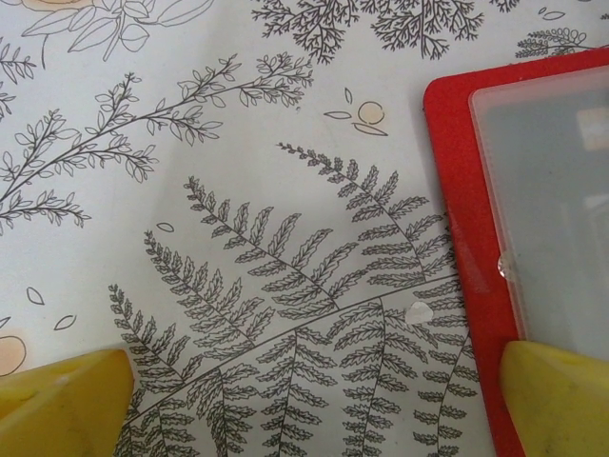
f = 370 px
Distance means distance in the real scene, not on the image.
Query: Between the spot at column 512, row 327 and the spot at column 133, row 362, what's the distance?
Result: ~0.102 metres
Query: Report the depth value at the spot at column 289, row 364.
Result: ~0.099 metres
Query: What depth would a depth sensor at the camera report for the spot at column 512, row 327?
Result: ~0.095 metres
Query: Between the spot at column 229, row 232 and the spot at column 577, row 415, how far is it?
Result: ~0.088 metres
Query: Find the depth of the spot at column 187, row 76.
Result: ~0.113 metres
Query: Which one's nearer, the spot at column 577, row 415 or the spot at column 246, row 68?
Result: The spot at column 577, row 415
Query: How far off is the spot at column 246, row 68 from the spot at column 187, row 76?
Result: ~0.018 metres
